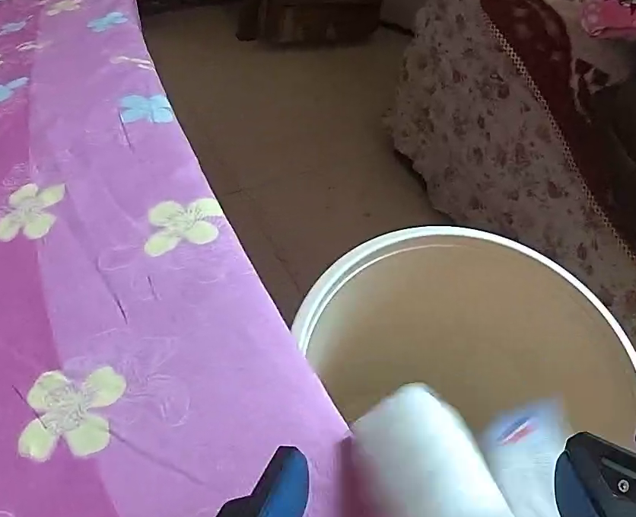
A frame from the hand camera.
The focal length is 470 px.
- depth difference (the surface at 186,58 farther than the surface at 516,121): 58 cm.
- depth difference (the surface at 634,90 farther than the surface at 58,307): 25 cm.
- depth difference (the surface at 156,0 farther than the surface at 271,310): 121 cm.
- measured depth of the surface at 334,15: 127 cm.
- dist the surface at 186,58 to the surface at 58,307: 123 cm.
